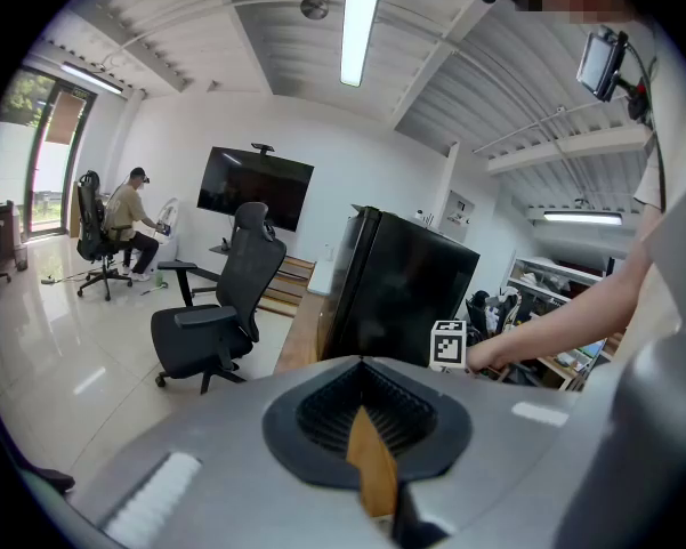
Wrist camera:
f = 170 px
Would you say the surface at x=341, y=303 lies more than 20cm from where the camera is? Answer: Yep
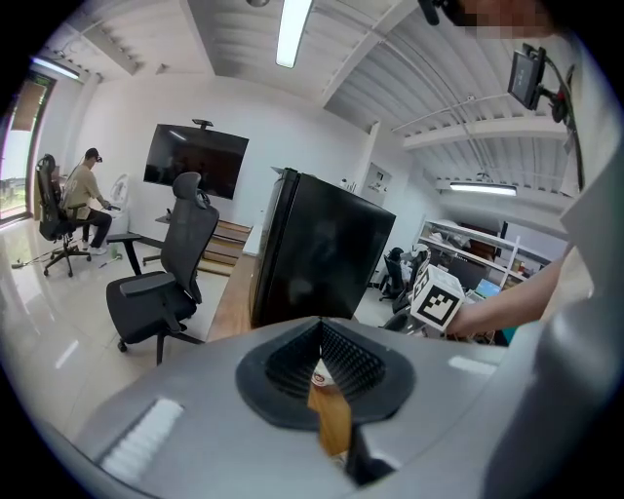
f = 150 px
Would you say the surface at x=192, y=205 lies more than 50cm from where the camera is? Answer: Yep
